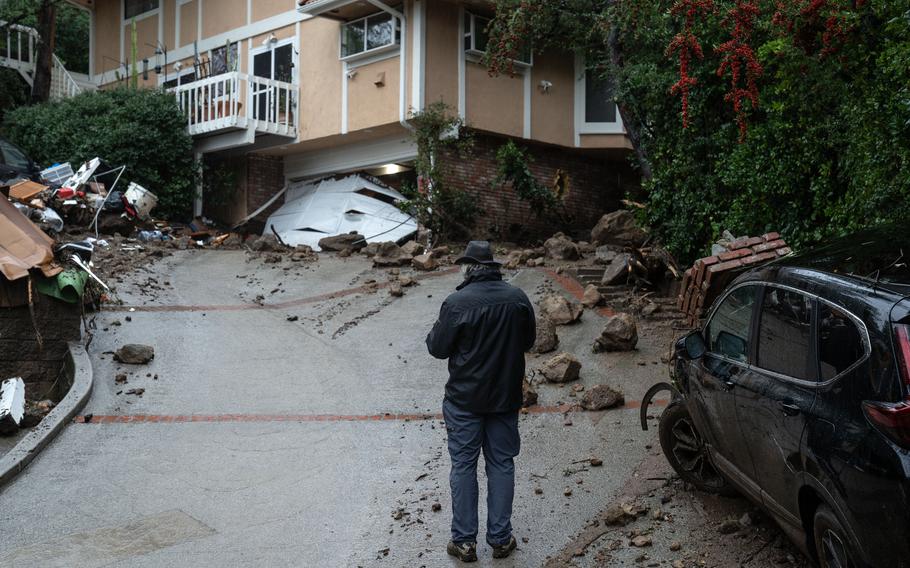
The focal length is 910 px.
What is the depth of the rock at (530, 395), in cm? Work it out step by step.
Endpoints: (527, 380), (527, 408)
Real size ≈ 27.6 cm
Size in pixels = 408 - 380 = 28 px
Depth = focal length × real size / size in pixels = 910 × 27.6 / 28 = 897.0 cm
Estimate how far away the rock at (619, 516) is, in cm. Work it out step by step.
Endpoints: (603, 518), (634, 514)
Real size ≈ 21.0 cm
Size in pixels = √((634 - 603)² + (518 - 514)²) = 31 px
Depth = focal length × real size / size in pixels = 910 × 21.0 / 31 = 616.5 cm
